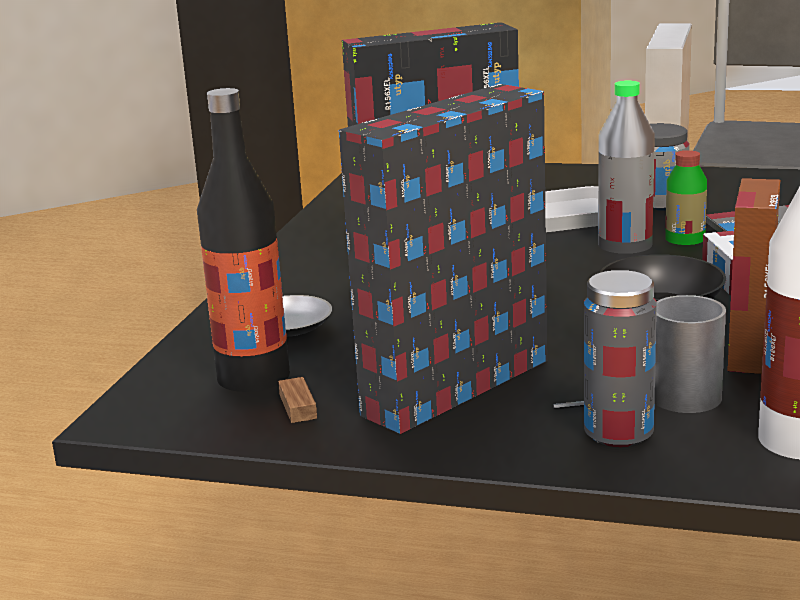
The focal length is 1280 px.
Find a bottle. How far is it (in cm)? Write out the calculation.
Location: (240, 259)
Edges: (223, 88), (253, 390)
Apparent span = √((253 - 223)² + (390 - 88)²) = 303 px
Actual span ≈ 30.6 cm
Distance from the camera = focal length × actual span / apparent span = 1280 × 30.6 / 303 = 129.3 cm
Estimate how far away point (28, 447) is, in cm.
291.3
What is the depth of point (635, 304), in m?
1.098
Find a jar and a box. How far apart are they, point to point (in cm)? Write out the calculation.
Jar: at (619, 358), depth ≈ 111.4 cm
Box: at (446, 251), depth ≈ 118.1 cm
Gap across the image ≈ 17.7 cm
Depth gap = 118.1 - 111.4 = 6.7 cm
Straight-line distance = √(gap across the image² + depth gap²) = √(17.7² + 6.7²) = 18.9 cm
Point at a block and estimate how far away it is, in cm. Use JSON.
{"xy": [297, 400], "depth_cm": 123.9}
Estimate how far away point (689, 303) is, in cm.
123.4
